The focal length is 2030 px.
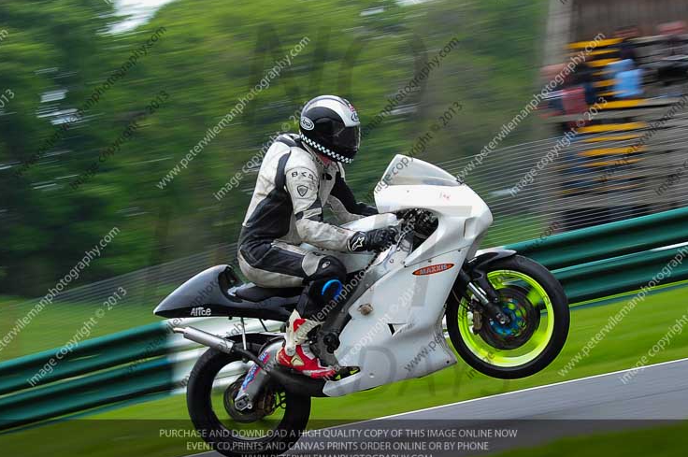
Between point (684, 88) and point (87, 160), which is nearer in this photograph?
point (684, 88)

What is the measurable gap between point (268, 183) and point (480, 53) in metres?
22.5

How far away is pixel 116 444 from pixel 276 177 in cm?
364

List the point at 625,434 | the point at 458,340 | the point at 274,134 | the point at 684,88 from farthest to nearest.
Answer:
the point at 274,134 > the point at 684,88 > the point at 458,340 > the point at 625,434

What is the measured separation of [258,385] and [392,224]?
137 cm

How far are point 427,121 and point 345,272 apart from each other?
1961 cm

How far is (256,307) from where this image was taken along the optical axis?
12209mm

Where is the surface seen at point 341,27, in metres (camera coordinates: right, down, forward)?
(-0.04, -3.48, 35.06)

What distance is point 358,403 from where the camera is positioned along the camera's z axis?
14.8 meters

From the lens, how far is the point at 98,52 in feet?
118

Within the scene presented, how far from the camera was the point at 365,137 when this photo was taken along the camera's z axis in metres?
30.3

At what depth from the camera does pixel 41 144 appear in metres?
33.9

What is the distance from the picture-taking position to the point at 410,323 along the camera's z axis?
1166 centimetres

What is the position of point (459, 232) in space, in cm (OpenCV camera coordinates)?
(65, 2, 1149)

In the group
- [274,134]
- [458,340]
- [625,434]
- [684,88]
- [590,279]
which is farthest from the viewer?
[274,134]

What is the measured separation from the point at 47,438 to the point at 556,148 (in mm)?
5463

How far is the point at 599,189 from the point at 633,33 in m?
3.33

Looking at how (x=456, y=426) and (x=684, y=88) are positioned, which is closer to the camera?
(x=456, y=426)

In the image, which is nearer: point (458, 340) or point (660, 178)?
point (458, 340)

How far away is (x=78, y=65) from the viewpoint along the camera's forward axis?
3539cm

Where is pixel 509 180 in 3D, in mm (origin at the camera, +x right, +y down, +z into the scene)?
(1515, -435, 18504)

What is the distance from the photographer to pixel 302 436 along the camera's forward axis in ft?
43.2

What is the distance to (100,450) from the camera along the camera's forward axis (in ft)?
47.8
